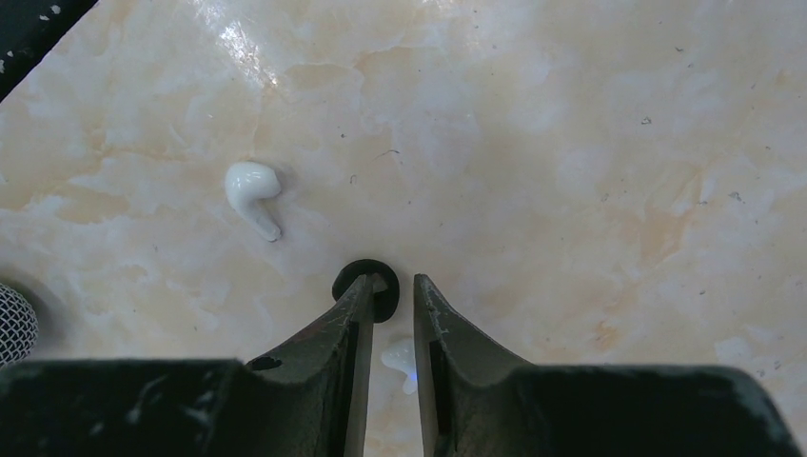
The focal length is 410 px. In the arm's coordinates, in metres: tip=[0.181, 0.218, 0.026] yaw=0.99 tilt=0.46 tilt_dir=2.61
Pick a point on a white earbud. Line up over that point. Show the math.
White earbud: pixel (250, 181)
Going straight down, the gripper lands at: (394, 270)
Offset right in the image ~ -0.049 m
Offset up in the image ~ 0.038 m
Image right, in the arm's axes = (cos(yaw), sin(yaw)) = (cos(0.99), sin(0.99)) = (0.549, 0.836)
Image up, in the arm's axes = (-sin(yaw), cos(yaw)) = (-0.836, 0.549)
Move = offset right * image right + offset up * image up = -0.049 * (0.549, 0.836) + 0.038 * (-0.836, 0.549) = (-0.059, -0.020) m
New position = tip + move = (0.181, 0.218) + (-0.059, -0.020) = (0.122, 0.198) m
Distance to move = sqrt((-0.059)**2 + (-0.020)**2) = 0.062 m
Lined up before the move (within 0.02 m)? 0.062 >= 0.02, so no
